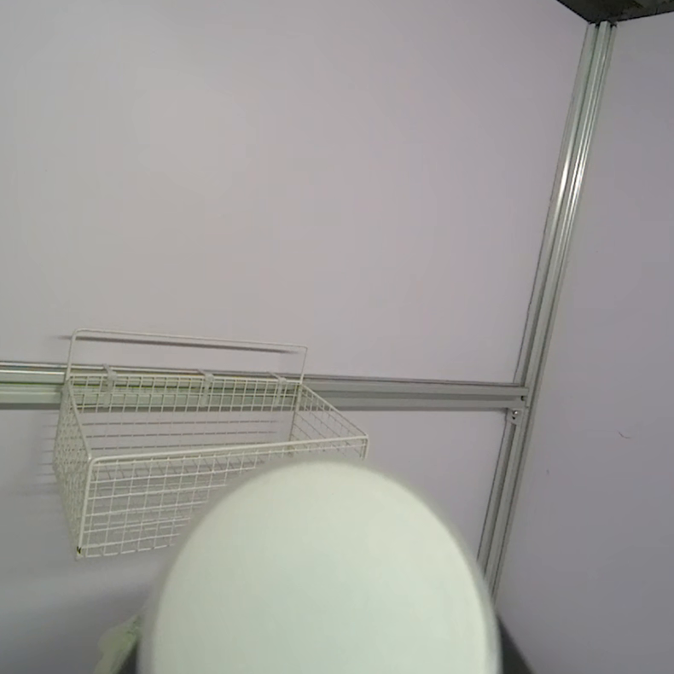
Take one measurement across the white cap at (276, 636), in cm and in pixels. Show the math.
True size ≈ 4.2 cm
Edges: (140, 636), (500, 636)
Apparent size = 500 - 140 = 360 px
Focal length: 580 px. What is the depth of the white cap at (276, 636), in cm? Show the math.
Depth = focal length · true size / apparent size = 580 · 4.2 / 360 = 6.8 cm
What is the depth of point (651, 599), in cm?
76.9
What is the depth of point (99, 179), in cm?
55.2
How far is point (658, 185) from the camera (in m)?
0.816
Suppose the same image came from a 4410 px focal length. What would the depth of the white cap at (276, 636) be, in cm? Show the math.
Depth = focal length · true size / apparent size = 4410 · 4.2 / 360 = 51.5 cm
